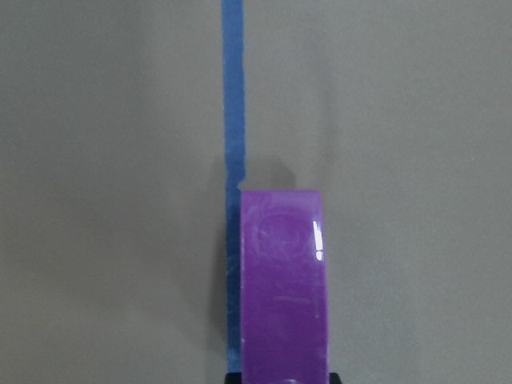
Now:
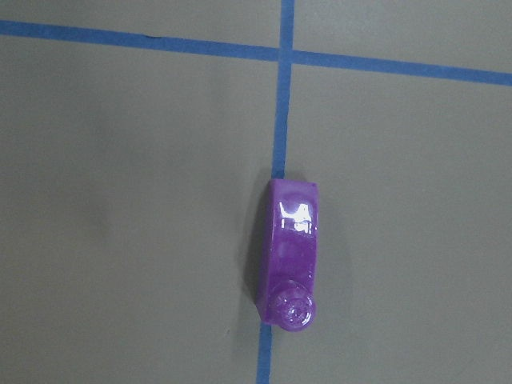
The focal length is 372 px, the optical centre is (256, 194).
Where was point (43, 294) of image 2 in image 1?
out of view
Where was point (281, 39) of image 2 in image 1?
out of view
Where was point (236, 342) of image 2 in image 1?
out of view
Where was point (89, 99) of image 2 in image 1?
out of view
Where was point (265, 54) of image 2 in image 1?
out of view
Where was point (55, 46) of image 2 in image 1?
out of view
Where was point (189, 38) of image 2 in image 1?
out of view
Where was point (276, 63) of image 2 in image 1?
out of view
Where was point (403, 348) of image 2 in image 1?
out of view
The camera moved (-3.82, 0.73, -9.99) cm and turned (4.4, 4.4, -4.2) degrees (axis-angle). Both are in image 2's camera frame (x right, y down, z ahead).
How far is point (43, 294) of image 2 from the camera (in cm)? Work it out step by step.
Same point in image 1: out of view, so can't triangulate
Depth by eye ~ 25.5 cm
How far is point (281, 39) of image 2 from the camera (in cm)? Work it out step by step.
Same point in image 1: out of view, so can't triangulate
Depth by eye ~ 27.4 cm
